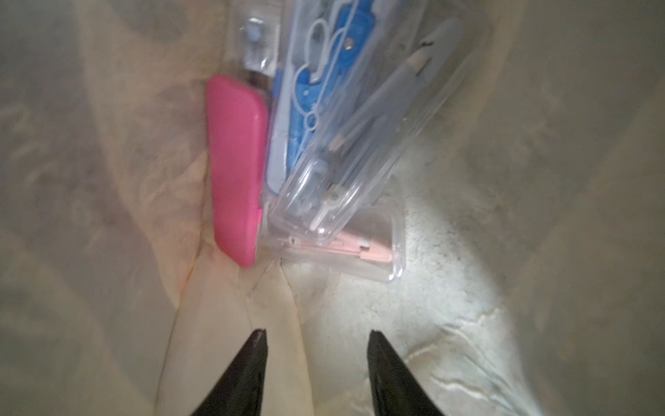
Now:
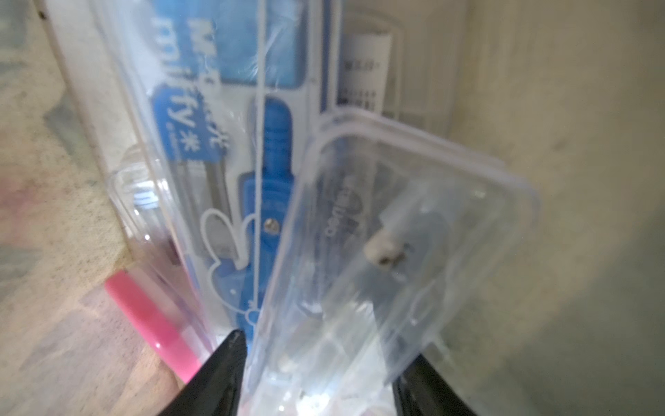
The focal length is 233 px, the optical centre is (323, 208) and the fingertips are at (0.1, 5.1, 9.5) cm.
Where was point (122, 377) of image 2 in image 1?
[186, 160]
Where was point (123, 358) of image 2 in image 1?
[191, 148]
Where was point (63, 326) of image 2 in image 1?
[178, 90]
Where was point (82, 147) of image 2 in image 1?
out of view
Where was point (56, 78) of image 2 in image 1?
out of view
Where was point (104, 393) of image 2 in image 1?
[175, 162]
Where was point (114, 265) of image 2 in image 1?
[212, 74]
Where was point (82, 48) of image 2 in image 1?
out of view
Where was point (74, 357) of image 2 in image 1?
[174, 117]
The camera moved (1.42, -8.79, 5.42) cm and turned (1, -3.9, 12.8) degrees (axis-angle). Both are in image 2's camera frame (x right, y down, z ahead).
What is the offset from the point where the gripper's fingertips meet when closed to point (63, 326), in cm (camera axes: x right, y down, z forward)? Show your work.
Match in image 1: (178, 90)
Lens distortion: small, but non-square pixels can throw off triangulation
Depth ≈ 10.2 cm
Right of the camera ≈ -11.4 cm
Down from the camera ≈ 4.8 cm
From the fingertips = (right, down, depth) - fingertips = (-11.4, 4.8, 10.2) - (0.1, 5.1, 9.5) = (-11.5, -0.3, 0.7) cm
Between the fingers? no
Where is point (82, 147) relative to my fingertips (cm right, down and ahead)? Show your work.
Match in image 1: out of view, so can't triangulate
Depth ≈ 9.3 cm
Right of the camera = (x - centre x) * depth / focal length = (82 - 323) * 9.3 / 233 = -9.6 cm
Down from the camera = (y - centre y) * depth / focal length = (147 - 208) * 9.3 / 233 = -2.4 cm
From the fingertips = (right, down, depth) - fingertips = (-9.6, -2.4, 9.3) - (0.1, 5.1, 9.5) = (-9.7, -7.5, -0.2) cm
Between the fingers? no
